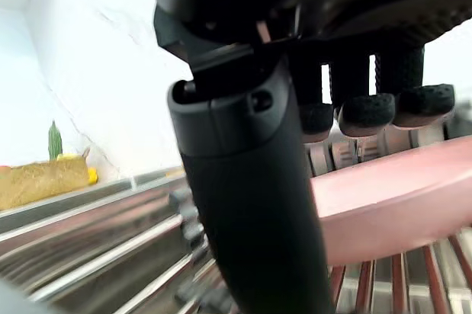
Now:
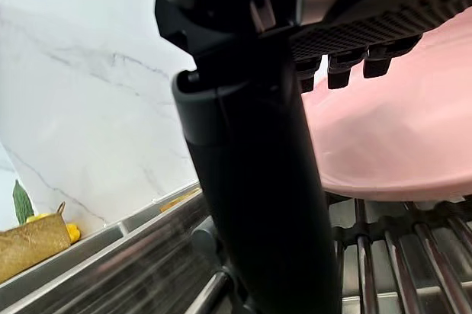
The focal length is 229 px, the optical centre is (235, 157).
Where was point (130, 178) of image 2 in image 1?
[142, 143]
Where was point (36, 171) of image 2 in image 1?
[71, 116]
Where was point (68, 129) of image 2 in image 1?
[103, 89]
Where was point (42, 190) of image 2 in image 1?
[73, 133]
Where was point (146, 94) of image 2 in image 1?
[170, 77]
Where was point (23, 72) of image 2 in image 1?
[77, 33]
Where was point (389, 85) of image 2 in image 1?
hidden
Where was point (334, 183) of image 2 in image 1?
hidden
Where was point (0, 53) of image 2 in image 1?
[62, 11]
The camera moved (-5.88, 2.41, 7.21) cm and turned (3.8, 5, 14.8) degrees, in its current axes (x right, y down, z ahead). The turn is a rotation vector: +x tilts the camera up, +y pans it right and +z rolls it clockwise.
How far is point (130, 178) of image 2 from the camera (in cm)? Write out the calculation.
Match in image 1: (142, 143)
Lens distortion: small
Without the rotation = (142, 143) rotated by (-3.8, -5, -14.8) degrees = (119, 186)
Disparity in x = 119 − 130 = -11 px
Pixels from centre = 119 − 235 = -116 px
Depth = (focal length × move right − pixels from centre × move ahead) / disparity = (229 × (-5.88) − (-116) × 7.21) / (-11) = (-1346.52 − (-836.36)) / (-11) = -510.16 / (-11) = 46.4 cm
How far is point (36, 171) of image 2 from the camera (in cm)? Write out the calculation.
Match in image 1: (71, 116)
Lens distortion: small
Without the rotation = (71, 116) rotated by (-3.8, -5, -14.8) degrees = (36, 178)
Disparity in y = 178 − 171 = 7 px, too small to triangulate
Depth by eye ≈ 52.8 cm
